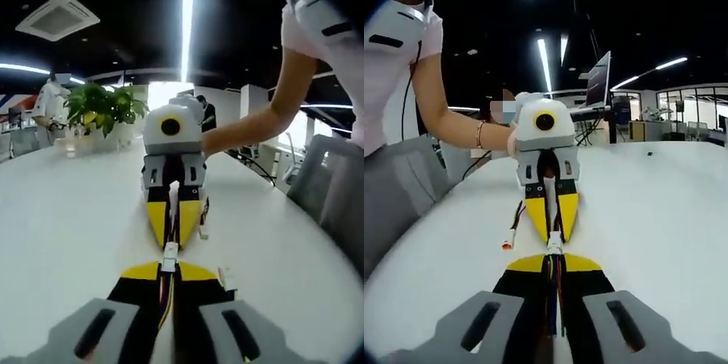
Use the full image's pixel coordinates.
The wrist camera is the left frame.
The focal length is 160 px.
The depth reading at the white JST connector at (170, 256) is 12.0 cm.
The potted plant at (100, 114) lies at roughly 48.9 cm from the camera.
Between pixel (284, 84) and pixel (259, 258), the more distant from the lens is pixel (284, 84).
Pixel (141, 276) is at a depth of 7.9 cm.
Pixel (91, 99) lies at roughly 47.1 cm from the camera.
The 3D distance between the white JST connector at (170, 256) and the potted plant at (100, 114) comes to 55.6 cm.
